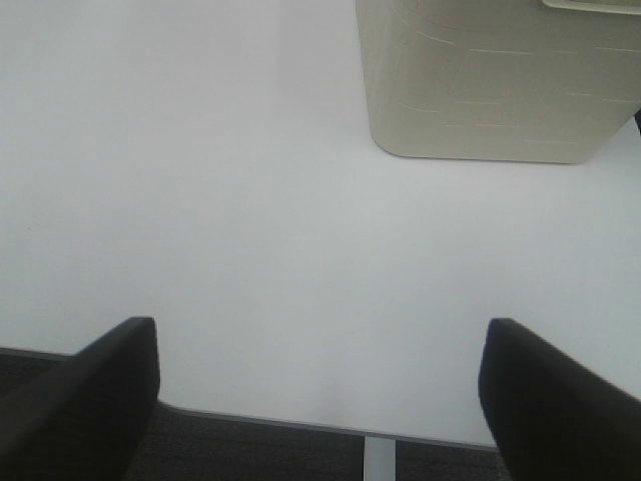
* **Distance (the spot at <292, 198>, the spot at <413, 78>) (m):** 0.138
* **can see the beige bin:** 1
* **nearer item, the spot at <32, 132> vs the spot at <495, 32>:** spot at <495, 32>
